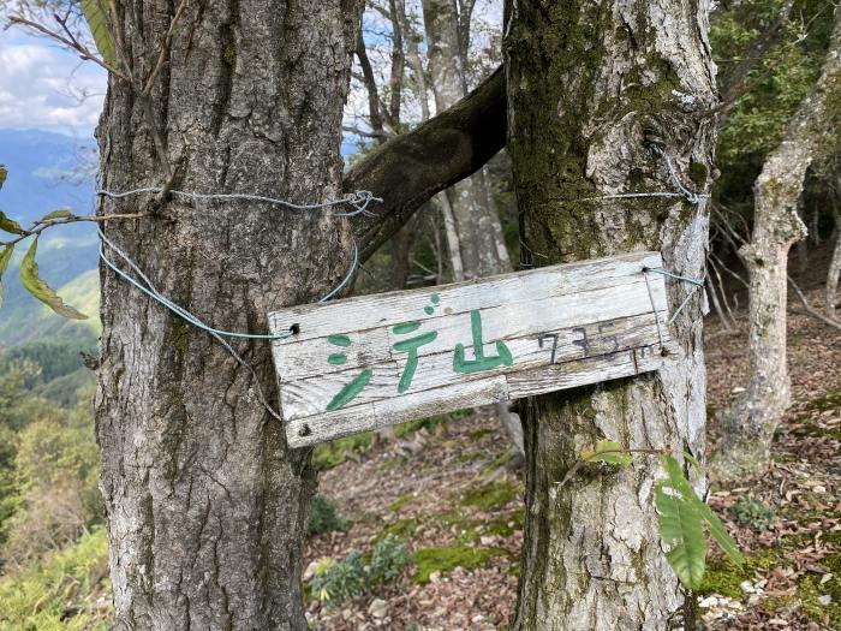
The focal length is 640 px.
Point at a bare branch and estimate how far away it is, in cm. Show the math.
Position in the image: (429, 161)
Edge pixels: (355, 226), (503, 94)
Apparent span = sqrt((503 - 355)^2 + (226 - 94)^2) = 198 px
True span: about 26.9 cm
Depth = focal length * true span / apparent span = 640 * 26.9 / 198 = 86.9 cm
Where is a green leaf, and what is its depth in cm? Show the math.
Position in the image: (702, 510)
Edge pixels: (663, 457), (741, 564)
Apparent span = sqrt((741 - 663)^2 + (564 - 457)^2) = 132 px
True span: about 11.3 cm
Depth = focal length * true span / apparent span = 640 * 11.3 / 132 = 54.8 cm
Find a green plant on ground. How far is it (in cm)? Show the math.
Position in the image: (359, 571)
Edge pixels: (310, 593), (407, 551)
Apparent span = sqrt((407 - 310)^2 + (593 - 551)^2) = 106 px
True span: about 29.8 cm
Depth = focal length * true span / apparent span = 640 * 29.8 / 106 = 179.9 cm
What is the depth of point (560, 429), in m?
0.796
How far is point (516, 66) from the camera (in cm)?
80.9
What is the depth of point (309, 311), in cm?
65.8
